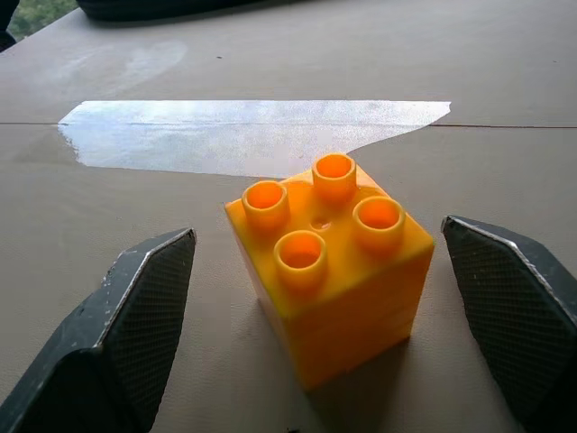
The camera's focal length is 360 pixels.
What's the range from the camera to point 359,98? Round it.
7 inches
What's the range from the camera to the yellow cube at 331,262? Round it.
3 inches
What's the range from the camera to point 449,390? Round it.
3 inches
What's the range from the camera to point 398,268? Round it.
3 inches
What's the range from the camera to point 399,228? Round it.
3 inches
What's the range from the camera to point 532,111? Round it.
6 inches
